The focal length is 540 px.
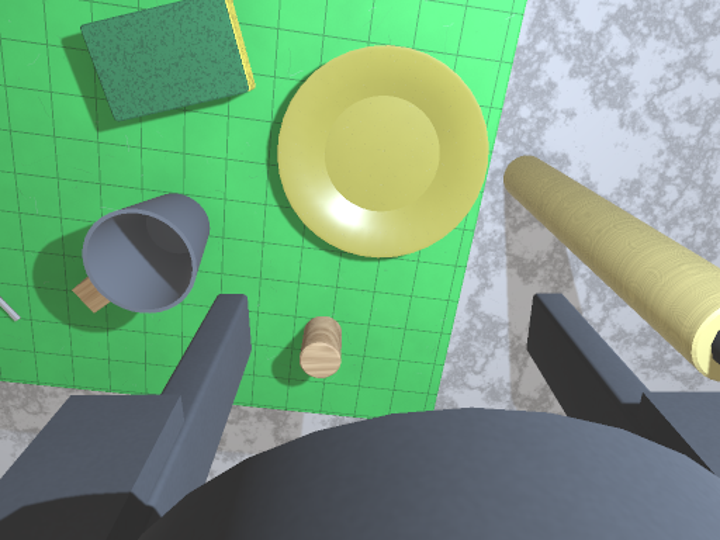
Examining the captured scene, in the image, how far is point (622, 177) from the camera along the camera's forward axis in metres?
1.122

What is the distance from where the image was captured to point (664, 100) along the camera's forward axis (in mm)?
1063

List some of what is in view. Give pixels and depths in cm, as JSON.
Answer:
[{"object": "cylinder", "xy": [321, 348], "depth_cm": 45.4}, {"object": "sponge", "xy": [169, 56], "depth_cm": 38.1}, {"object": "plate", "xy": [383, 151], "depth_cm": 43.9}, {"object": "cup", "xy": [148, 252], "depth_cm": 45.3}]

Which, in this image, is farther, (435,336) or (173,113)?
(435,336)

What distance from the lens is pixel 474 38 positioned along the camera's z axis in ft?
1.348

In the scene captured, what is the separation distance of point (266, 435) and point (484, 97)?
113.8cm

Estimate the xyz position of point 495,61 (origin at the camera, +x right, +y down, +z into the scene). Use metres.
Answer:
(0.105, -0.161, 0.417)

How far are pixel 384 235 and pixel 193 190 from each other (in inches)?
6.50

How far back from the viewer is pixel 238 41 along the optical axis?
389 mm

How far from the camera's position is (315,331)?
47.3cm

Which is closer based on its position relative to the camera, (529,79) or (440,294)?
(440,294)

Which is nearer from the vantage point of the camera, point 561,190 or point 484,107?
point 484,107

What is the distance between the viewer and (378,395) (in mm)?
535

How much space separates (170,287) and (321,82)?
0.641ft

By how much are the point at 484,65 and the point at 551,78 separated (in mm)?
716

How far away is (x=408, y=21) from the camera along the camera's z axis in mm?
406

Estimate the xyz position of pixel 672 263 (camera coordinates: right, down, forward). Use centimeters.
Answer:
(32.9, -0.7, 56.7)

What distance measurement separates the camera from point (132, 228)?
1.437 ft
